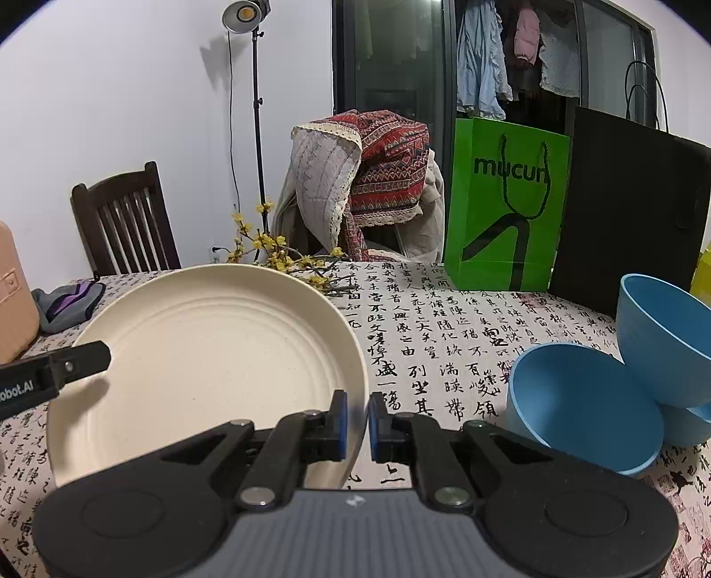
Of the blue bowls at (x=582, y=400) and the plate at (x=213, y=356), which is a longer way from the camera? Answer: The blue bowls.
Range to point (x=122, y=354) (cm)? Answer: 17.6 centimeters.
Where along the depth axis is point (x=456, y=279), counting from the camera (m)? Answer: 0.516 meters.
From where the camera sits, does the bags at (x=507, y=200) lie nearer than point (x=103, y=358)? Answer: Nope.
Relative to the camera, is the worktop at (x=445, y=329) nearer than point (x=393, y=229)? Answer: Yep.
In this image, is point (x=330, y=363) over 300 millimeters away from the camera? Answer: Nope.
